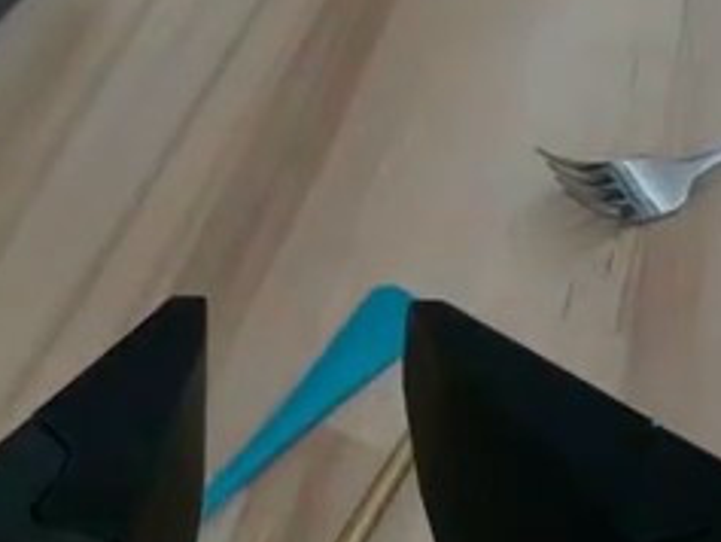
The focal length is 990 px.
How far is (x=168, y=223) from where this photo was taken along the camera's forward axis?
32.3cm

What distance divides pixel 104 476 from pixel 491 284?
27.1cm

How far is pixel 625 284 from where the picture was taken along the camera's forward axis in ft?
1.112

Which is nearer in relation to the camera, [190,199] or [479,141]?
[190,199]

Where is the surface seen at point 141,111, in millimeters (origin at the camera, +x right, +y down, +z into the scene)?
(-80, -58, 348)

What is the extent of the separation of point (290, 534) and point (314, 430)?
0.031 meters

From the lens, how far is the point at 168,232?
1.052 feet

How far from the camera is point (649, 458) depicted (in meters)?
0.074

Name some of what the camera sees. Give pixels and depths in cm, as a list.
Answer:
- blue handle (299, 400): 29.4 cm
- table (257, 22): 38.2 cm

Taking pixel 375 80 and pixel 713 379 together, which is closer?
pixel 713 379

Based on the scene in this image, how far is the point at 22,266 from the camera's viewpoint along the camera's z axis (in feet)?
1.000

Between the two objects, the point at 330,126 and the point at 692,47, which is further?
the point at 692,47

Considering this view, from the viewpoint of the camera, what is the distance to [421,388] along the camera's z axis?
0.335ft

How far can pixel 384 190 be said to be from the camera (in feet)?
1.130

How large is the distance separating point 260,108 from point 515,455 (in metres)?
0.291

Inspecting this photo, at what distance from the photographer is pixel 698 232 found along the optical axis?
35.5 cm

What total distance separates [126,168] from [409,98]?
110mm

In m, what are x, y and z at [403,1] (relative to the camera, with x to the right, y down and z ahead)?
(0.017, -0.110, 0.401)
